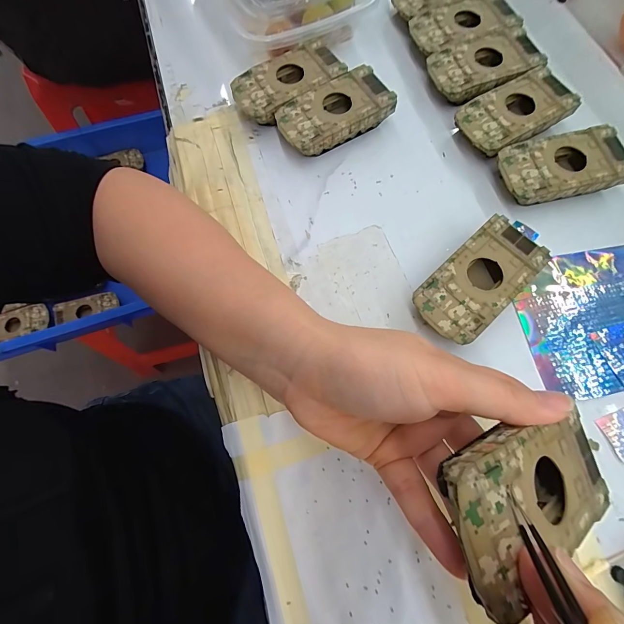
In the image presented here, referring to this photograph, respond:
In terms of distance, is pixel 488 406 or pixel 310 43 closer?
pixel 488 406

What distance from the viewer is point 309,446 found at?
8.69 inches

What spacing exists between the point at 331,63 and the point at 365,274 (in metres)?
0.19

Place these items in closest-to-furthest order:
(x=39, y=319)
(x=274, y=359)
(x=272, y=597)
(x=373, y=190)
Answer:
(x=274, y=359), (x=272, y=597), (x=373, y=190), (x=39, y=319)

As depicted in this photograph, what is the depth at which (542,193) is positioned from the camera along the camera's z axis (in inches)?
10.12

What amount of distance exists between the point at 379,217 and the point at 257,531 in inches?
9.50

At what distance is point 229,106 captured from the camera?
0.32m

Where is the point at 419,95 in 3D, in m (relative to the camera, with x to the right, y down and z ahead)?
(0.101, -0.204, 0.318)

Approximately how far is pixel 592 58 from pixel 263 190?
0.36 m

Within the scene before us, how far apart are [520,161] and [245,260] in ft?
0.76

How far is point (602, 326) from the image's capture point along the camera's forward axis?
244 millimetres

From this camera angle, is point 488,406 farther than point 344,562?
No

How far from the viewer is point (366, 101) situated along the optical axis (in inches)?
11.11

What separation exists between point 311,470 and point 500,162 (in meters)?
0.27

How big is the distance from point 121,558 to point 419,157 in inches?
16.37

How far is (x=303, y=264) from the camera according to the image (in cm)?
26.6

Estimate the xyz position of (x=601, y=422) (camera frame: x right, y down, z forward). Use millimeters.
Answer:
(193, 73, 225)

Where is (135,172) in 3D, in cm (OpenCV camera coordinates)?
(-12.8, -10.1, 24.4)

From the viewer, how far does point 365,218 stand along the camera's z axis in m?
0.28

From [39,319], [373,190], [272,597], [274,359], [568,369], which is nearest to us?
[274,359]

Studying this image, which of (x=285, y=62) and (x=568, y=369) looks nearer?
(x=568, y=369)

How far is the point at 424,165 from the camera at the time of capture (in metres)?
0.29

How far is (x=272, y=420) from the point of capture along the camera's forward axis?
22.5cm
